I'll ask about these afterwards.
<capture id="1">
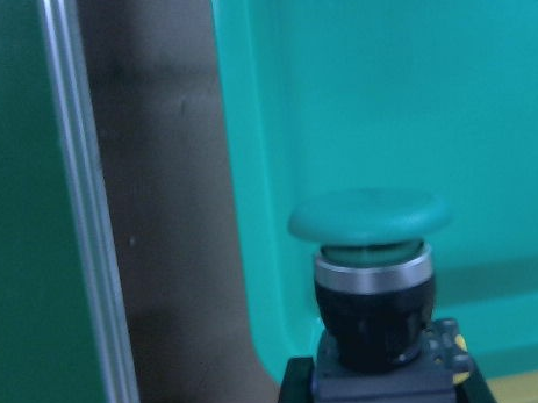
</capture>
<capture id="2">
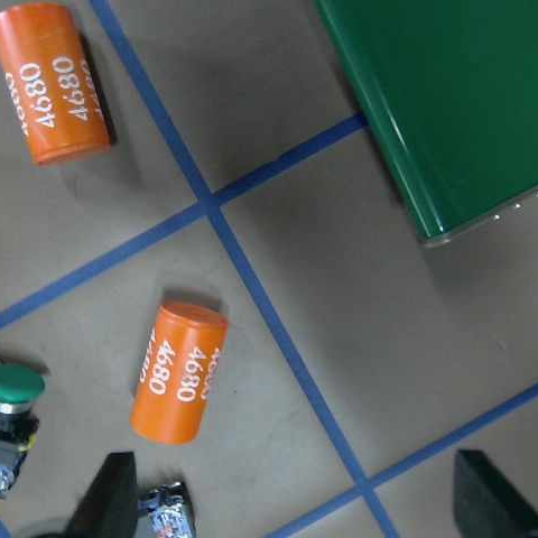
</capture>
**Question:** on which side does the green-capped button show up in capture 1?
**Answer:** right

